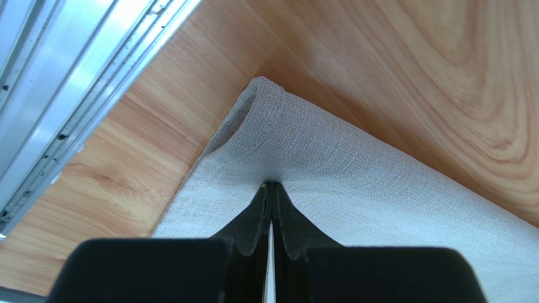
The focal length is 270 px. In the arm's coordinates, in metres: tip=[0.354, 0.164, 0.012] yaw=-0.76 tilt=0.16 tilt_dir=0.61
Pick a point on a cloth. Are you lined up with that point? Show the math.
Cloth: pixel (379, 201)
Where the gripper would land: (271, 186)
Error right in the image ~ 0.061 m
Error up in the image ~ -0.009 m
Image right, in the arm's axes = (cos(yaw), sin(yaw)) = (cos(-0.76), sin(-0.76)) = (0.725, -0.689)
Image up, in the arm's axes = (-sin(yaw), cos(yaw)) = (0.689, 0.725)
Move = error right * image right + error up * image up = 0.061 * (0.725, -0.689) + (-0.009) * (0.689, 0.725) = (0.038, -0.049) m
New position = tip + move = (0.354, 0.164) + (0.038, -0.049) = (0.392, 0.115) m
Length of the move = sqrt(0.038**2 + (-0.049)**2) = 0.062 m
Lined up (within 0.02 m)? 0.062 >= 0.02, so no
